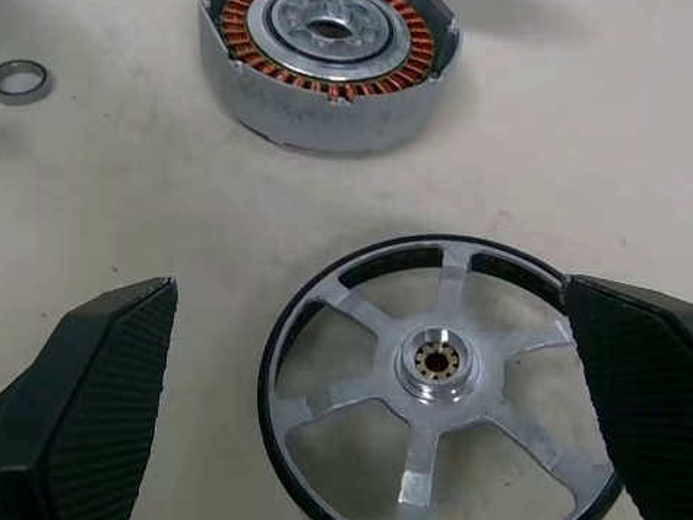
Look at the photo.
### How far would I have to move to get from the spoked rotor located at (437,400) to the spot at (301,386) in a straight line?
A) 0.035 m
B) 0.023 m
A

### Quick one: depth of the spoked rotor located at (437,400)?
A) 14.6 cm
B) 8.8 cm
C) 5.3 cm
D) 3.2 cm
A

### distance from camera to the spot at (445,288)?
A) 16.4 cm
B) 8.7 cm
A

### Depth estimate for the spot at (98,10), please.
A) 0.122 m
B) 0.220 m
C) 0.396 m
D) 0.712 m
B

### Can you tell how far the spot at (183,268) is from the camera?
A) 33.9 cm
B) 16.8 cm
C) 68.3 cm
B

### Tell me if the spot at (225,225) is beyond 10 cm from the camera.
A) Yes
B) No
A

